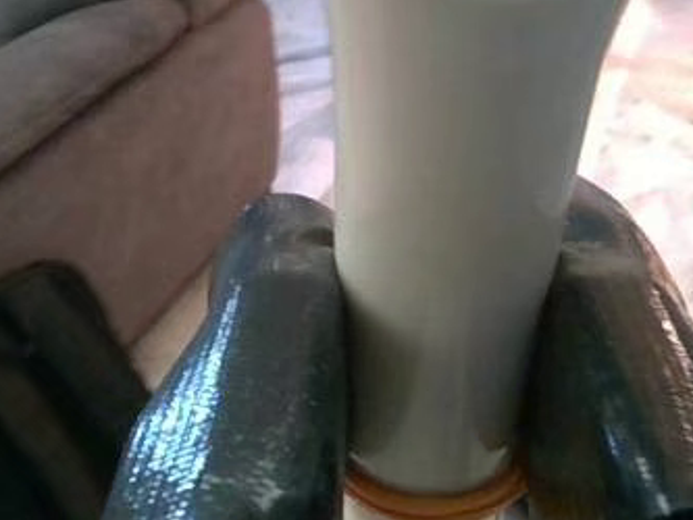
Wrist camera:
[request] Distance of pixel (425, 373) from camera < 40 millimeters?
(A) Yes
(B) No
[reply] (B) No
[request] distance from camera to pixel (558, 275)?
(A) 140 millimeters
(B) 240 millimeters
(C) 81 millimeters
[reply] (C) 81 millimeters
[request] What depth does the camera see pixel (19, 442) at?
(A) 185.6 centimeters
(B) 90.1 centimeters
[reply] (B) 90.1 centimeters
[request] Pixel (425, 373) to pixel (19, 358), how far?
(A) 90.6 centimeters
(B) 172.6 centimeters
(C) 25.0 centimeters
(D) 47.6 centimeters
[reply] (A) 90.6 centimeters
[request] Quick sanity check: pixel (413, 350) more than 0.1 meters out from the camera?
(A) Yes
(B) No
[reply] (B) No
